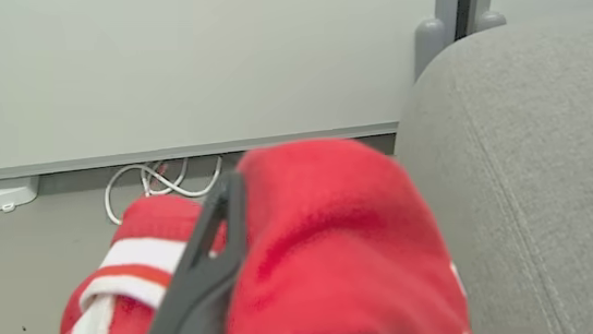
Give the depth of the point at <511, 42> relative to the camera. Use millimetres. Leave out the unit.
434
What depth does the camera see the point at <517, 2> at in millimetres? Leave out the unit.
727
What distance separates the point at <256, 119> from the point at <185, 39> in millimetres? Leave out the unit.
165
Find the real distance, not the image one, between the point at <206, 7> and the point at <571, 202>. Use millimetres. Leave out the unit.
543
Relative to the camera, is the point at <185, 39> nearer than the point at <571, 202>? Reply YES or NO.
NO
What's the z-distance of the point at <206, 7> from the camera in millimetres? Leave out the unit.
700
the depth at the point at <256, 119> in millimetres? Leave out the unit.
815
Camera-to-point at <204, 40> range in millimetres? Leave out the unit.
729
